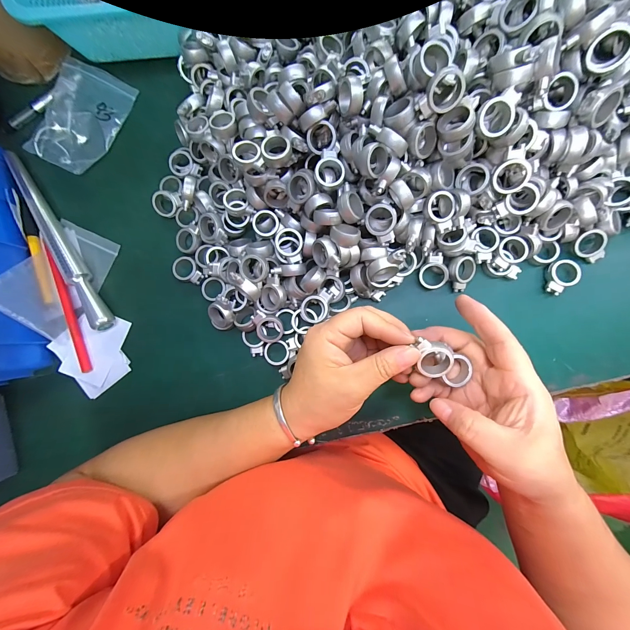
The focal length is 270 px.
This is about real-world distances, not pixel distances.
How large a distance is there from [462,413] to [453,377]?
0.128 ft

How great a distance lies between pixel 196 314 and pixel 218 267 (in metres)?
0.06

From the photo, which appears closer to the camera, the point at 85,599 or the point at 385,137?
the point at 85,599

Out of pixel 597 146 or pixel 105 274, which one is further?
pixel 105 274

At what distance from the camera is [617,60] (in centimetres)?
19.4

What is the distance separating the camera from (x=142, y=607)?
120 mm

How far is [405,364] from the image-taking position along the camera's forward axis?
0.19 m

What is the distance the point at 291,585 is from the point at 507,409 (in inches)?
6.63

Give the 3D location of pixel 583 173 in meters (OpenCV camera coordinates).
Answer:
(0.241, -0.127, 0.244)

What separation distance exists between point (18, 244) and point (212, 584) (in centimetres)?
37.8

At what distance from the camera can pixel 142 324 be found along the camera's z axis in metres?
0.30

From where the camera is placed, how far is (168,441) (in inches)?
8.93

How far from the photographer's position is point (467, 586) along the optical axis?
0.17 meters

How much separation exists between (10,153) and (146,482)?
39.3 centimetres

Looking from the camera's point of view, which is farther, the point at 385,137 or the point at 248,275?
the point at 248,275

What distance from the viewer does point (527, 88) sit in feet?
0.70

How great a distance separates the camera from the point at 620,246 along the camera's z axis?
261 mm

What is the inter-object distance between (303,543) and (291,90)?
0.32 meters

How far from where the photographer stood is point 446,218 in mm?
235

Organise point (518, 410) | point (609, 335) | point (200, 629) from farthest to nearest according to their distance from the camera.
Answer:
point (609, 335) → point (518, 410) → point (200, 629)

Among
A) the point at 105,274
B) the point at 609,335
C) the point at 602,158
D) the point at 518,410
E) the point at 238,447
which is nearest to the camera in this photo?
the point at 518,410

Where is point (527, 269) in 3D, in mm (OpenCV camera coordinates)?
(209, -45, 268)

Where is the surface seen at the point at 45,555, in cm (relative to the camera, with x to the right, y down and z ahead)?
(-12.8, 11.5, 13.0)
